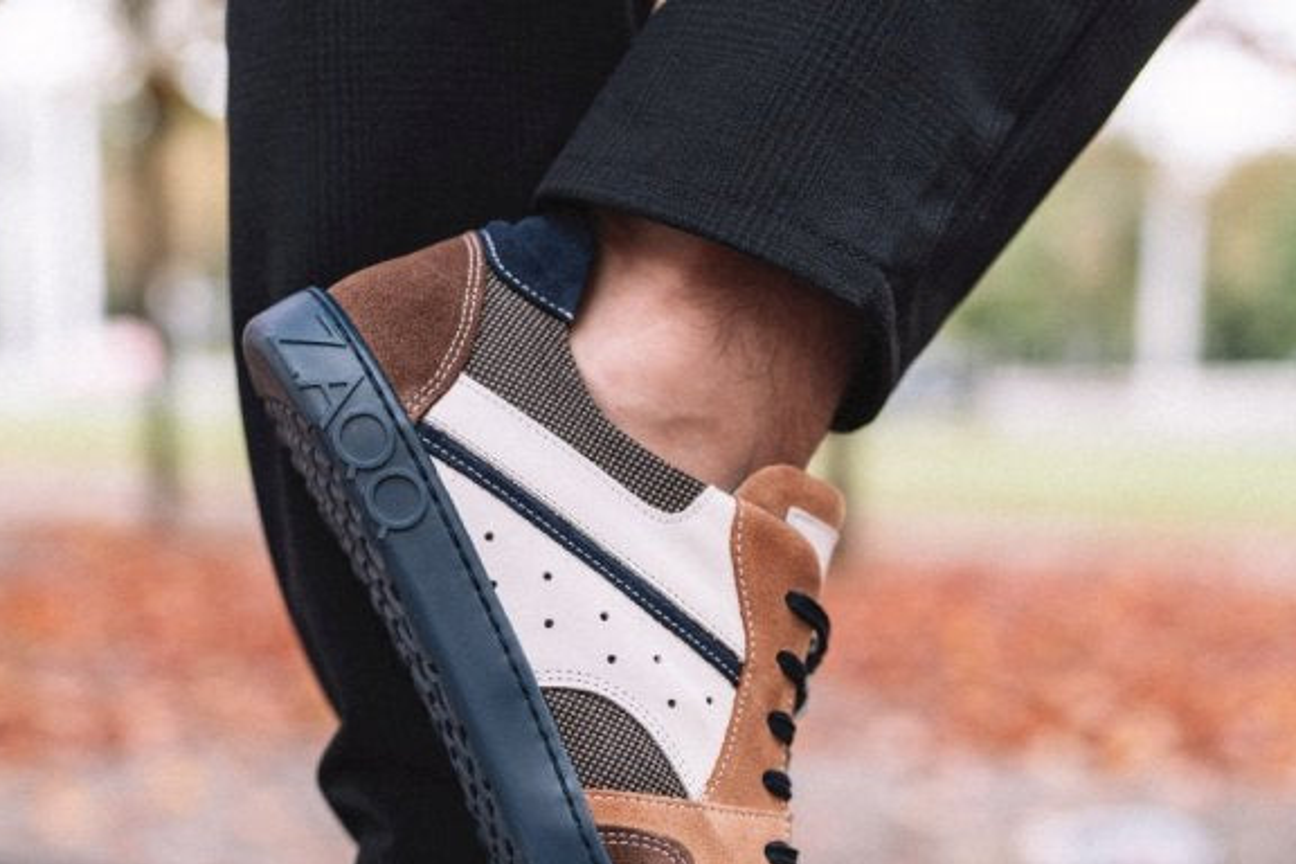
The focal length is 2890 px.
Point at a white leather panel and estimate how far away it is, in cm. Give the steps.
Pixel: (597, 635)
Opposite edges: (439, 475), (718, 752)
Apparent size = √((718 - 439)² + (752 - 475)²) = 393 px
True size ≈ 10.4 cm
Depth = focal length × true size / apparent size = 2890 × 10.4 / 393 = 76.5 cm
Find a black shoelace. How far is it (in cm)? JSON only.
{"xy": [790, 725], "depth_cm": 80.8}
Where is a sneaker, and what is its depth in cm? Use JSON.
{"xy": [586, 685], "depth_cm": 76.2}
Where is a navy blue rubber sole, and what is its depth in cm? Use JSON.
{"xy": [514, 770], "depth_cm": 73.4}
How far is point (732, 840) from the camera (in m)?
0.78
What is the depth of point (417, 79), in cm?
80.3
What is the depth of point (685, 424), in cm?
78.4
